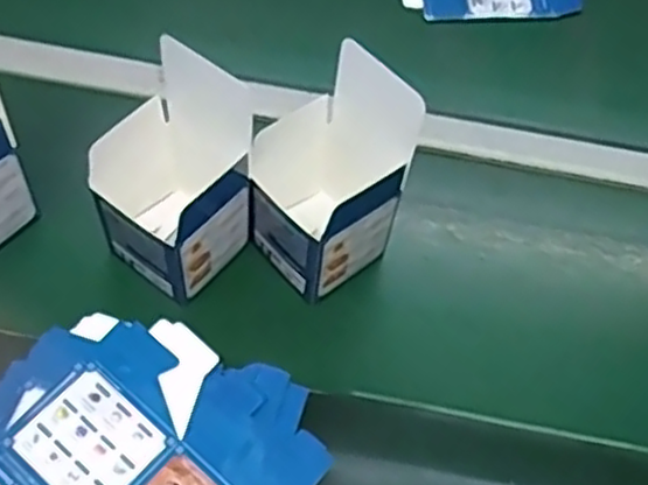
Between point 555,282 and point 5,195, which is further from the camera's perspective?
point 555,282

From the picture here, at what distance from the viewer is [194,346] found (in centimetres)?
53.3

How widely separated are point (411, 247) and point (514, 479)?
19.9 cm

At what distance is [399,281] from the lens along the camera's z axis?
0.668 m

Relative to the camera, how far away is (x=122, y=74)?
30.41 inches

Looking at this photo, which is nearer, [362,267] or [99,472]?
[99,472]

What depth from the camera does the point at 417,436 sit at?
589mm

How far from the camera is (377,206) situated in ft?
1.940

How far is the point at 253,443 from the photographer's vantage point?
0.504m

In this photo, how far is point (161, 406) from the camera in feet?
1.678

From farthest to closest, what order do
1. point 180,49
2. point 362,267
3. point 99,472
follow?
point 362,267 > point 180,49 > point 99,472

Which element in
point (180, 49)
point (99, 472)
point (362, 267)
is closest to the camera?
point (99, 472)

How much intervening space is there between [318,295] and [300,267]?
29 millimetres

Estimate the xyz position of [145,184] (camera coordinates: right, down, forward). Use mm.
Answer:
(-137, -44, 624)

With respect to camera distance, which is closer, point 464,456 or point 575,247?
point 464,456

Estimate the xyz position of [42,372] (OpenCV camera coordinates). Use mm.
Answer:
(-180, 83, 522)

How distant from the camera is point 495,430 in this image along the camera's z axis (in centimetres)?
59.3

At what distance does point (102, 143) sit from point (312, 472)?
26.5cm

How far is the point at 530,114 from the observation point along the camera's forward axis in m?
0.785

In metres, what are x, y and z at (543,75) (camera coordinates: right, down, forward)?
(0.211, -0.161, 0.779)

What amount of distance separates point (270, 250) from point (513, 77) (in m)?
0.318

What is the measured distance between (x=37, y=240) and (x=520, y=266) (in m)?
0.487

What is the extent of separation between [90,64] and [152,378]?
1.202 ft
